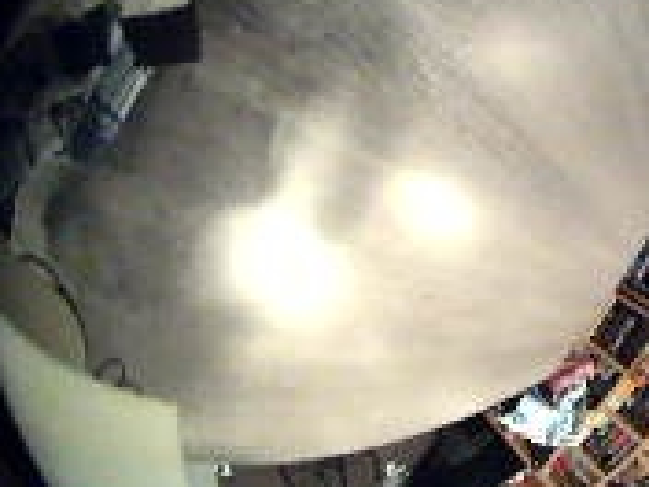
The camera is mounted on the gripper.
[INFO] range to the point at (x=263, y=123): 12.3 cm.
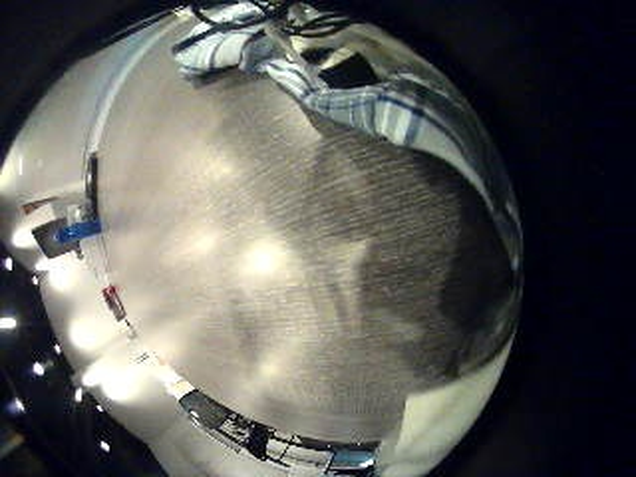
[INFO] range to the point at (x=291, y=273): 6.6 cm.
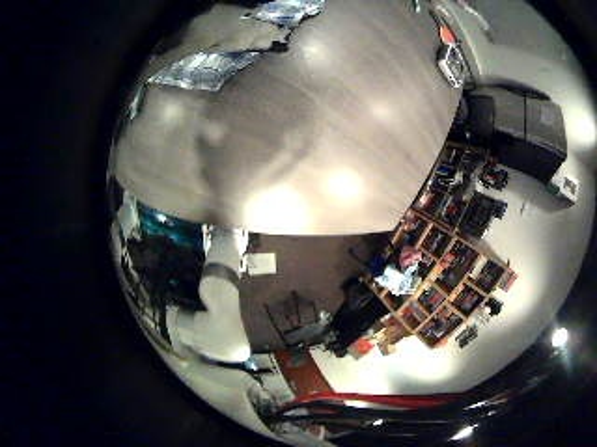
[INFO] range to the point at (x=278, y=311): 142.7 cm.
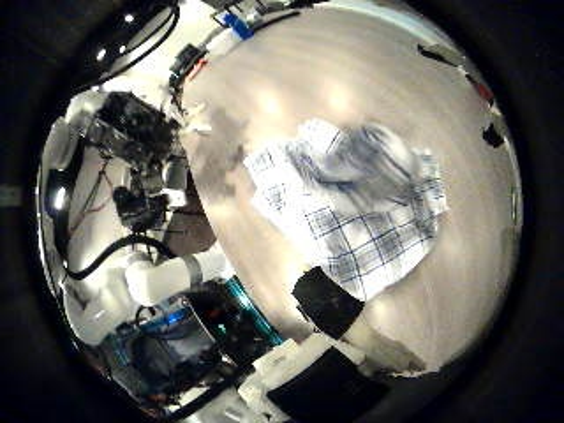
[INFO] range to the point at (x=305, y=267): 23.9 cm.
